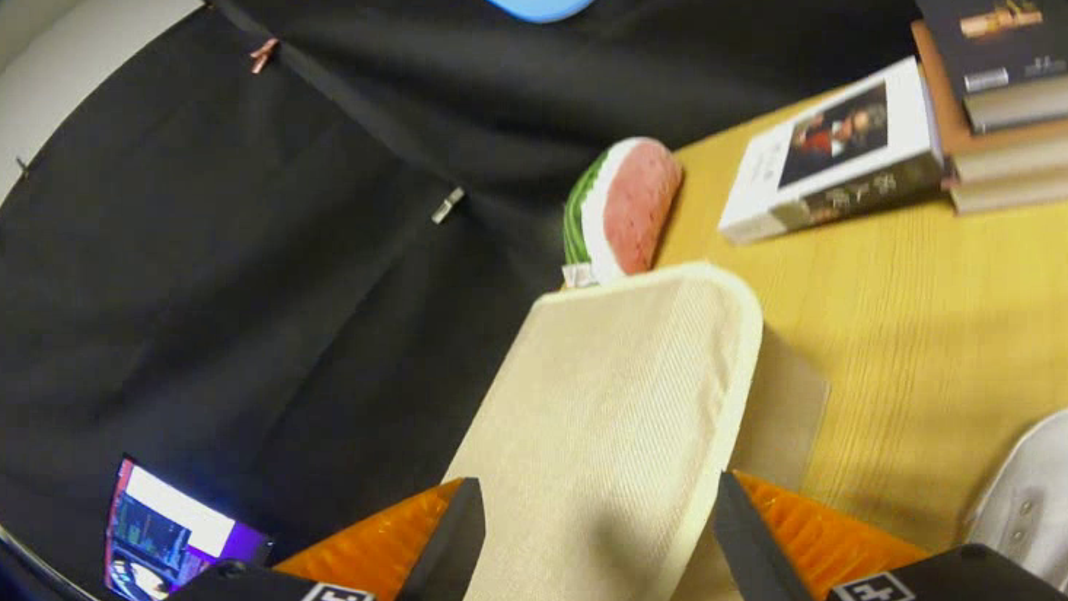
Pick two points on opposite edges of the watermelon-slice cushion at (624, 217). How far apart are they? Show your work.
Actual span ≈ 14.1 cm
Edges: (568, 200), (665, 231)
Span in the image = √((665 - 568)² + (231 - 200)²) = 102 px
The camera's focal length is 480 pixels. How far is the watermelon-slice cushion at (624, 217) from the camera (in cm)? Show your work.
Depth = focal length × actual span / span in the image = 480 × 14.1 / 102 = 66.4 cm
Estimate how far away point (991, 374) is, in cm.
23.4
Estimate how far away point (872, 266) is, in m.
0.373
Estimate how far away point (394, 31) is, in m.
0.774
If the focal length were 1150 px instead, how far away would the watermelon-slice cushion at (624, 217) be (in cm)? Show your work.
Depth = focal length × actual span / span in the image = 1150 × 14.1 / 102 = 159.0 cm
